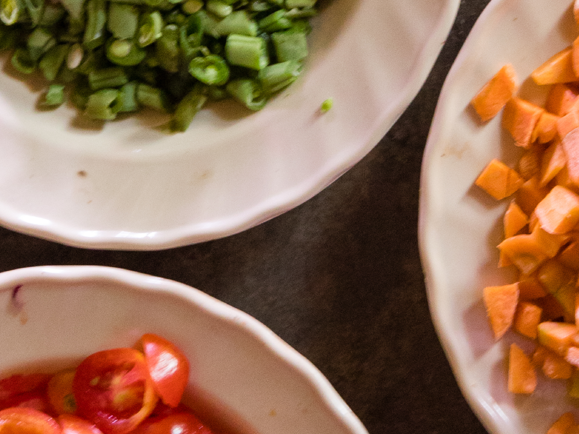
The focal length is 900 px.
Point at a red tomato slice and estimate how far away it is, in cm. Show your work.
Pixel: (114, 390)
Edges: (102, 352), (127, 432)
Span in the image = sqrt((127 - 102)^2 + (432 - 352)^2) = 84 px
Real span: about 2.9 cm
Depth = focal length * real span / span in the image = 900 * 2.9 / 84 = 31.1 cm
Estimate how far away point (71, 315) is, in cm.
30.7
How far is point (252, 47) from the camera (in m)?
0.322
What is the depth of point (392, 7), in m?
0.316
